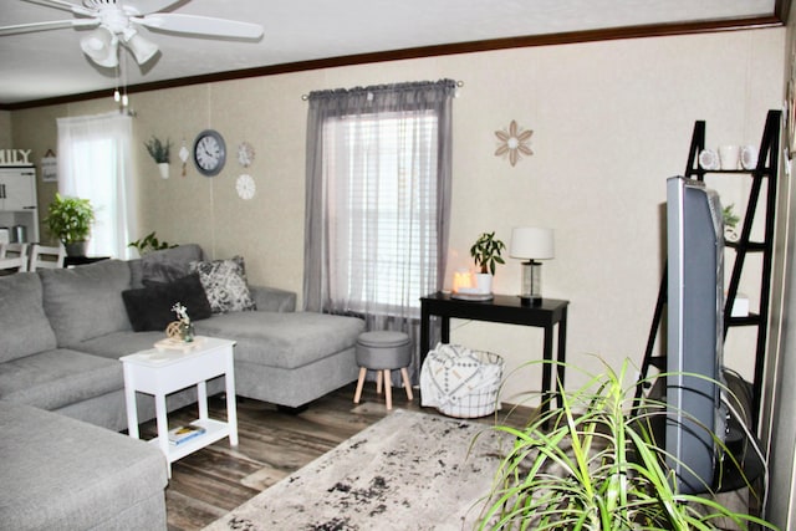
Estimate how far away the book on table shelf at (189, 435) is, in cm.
323.1
